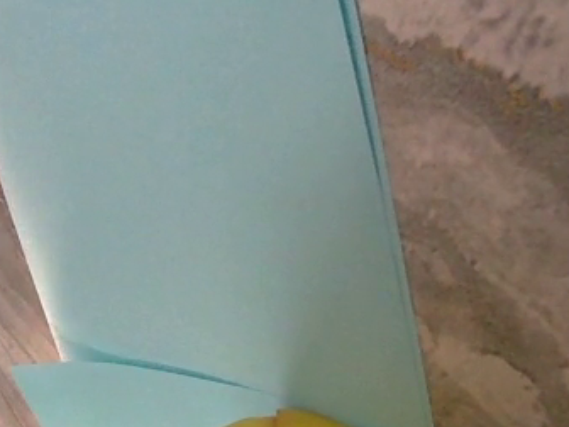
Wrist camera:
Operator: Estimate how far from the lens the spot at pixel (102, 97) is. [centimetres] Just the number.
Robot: 10.6
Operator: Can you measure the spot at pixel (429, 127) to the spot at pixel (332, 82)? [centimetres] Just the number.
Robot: 1.2
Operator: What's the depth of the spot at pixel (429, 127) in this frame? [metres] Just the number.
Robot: 0.063
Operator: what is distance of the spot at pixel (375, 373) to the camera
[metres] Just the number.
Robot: 0.078
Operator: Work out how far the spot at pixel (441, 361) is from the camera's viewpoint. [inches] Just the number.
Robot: 2.8
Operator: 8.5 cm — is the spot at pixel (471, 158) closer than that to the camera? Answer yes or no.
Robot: yes
